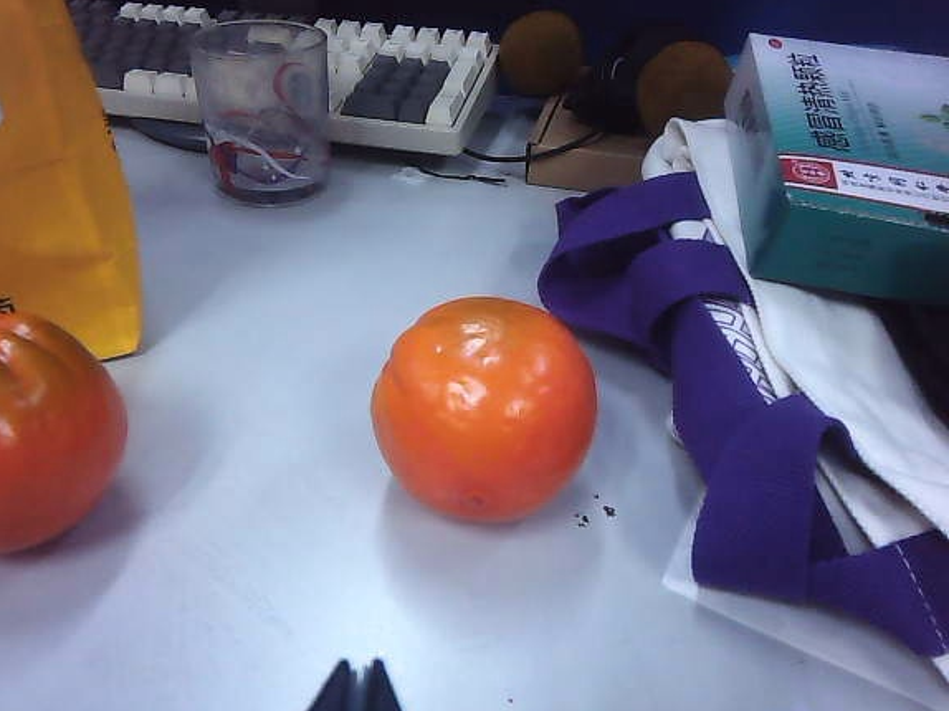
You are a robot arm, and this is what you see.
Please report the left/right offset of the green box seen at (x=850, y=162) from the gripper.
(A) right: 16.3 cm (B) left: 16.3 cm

(A)

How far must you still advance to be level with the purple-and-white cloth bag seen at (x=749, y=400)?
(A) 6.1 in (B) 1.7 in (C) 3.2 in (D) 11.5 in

(A)

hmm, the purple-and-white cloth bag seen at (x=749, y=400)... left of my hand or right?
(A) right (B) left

(A)

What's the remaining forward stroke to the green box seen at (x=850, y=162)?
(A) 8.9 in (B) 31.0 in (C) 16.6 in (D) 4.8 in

(A)

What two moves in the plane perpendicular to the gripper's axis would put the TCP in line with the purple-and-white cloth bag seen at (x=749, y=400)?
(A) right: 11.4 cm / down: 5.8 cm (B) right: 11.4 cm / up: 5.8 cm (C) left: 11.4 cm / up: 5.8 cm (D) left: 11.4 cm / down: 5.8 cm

(A)

